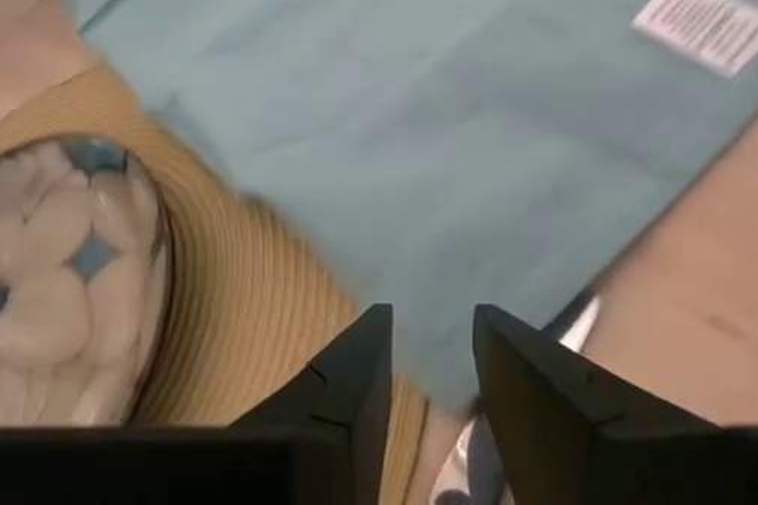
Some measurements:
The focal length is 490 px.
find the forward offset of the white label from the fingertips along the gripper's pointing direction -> About 4.2 inches.
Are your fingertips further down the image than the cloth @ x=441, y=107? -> Yes.
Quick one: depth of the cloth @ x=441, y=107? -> Close to 8.3 inches.
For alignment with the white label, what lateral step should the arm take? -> Something like 4.5 inches right.
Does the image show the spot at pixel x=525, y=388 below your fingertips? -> Yes.
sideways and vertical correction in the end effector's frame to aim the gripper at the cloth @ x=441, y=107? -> It's 0.5 inches right and 1.4 inches up.
